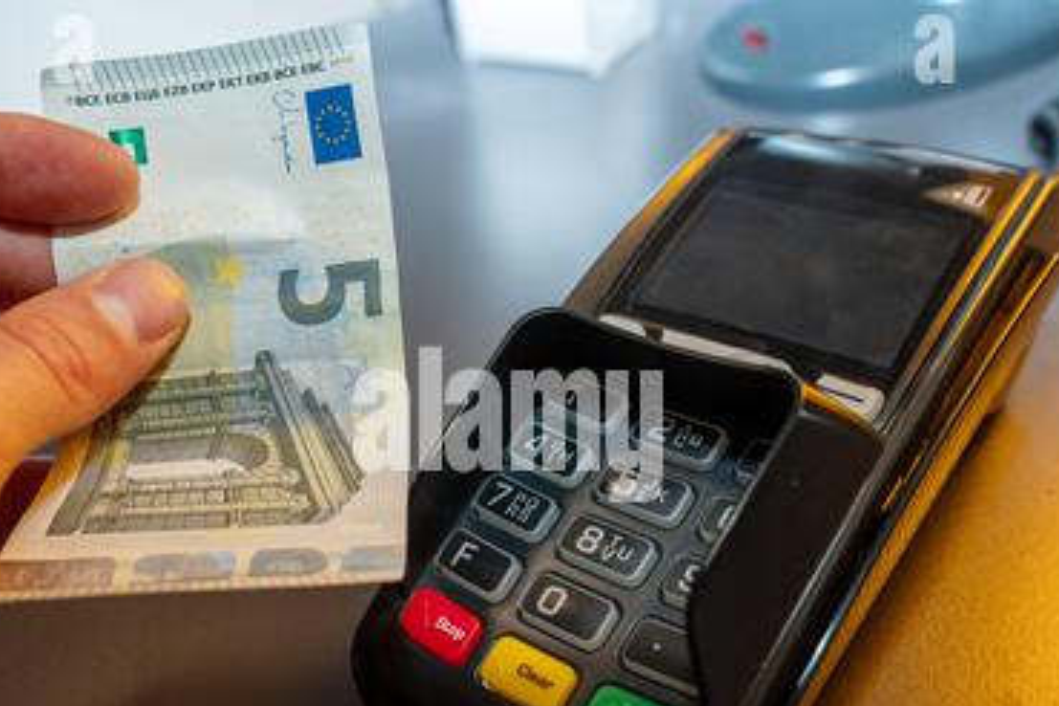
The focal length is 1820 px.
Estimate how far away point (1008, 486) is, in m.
0.416
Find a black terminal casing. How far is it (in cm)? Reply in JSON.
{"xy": [779, 523], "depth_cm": 34.3}
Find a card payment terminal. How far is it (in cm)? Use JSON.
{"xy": [744, 506], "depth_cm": 34.2}
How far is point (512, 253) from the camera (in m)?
0.512
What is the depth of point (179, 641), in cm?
40.8
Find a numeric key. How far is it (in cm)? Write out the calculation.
Location: (606, 552)
Edges: (563, 535), (652, 566)
Apparent size = √((652 - 563)² + (566 - 535)²) = 94 px
Real size ≈ 1.9 cm
Depth = focal length · real size / apparent size = 1820 · 1.9 / 94 = 36.8 cm
